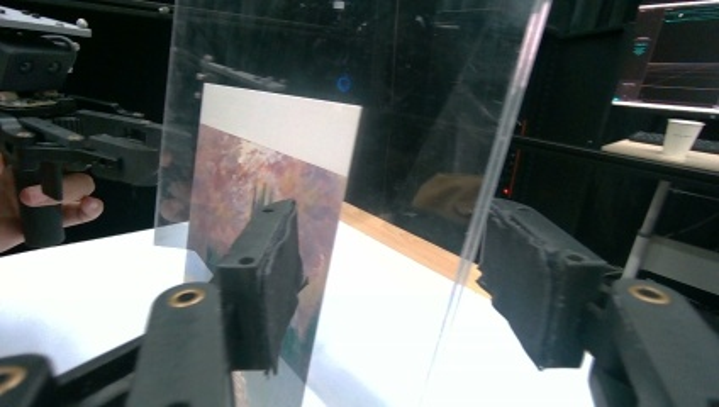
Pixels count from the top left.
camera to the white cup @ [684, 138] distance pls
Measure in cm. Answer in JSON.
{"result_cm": 99.0}
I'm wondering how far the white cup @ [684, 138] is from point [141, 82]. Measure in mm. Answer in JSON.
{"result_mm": 1525}
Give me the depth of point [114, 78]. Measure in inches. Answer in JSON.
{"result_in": 40.8}
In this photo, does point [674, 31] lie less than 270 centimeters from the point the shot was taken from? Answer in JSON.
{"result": true}
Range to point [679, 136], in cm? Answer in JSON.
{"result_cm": 99.4}
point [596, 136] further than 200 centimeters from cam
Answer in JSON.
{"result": false}
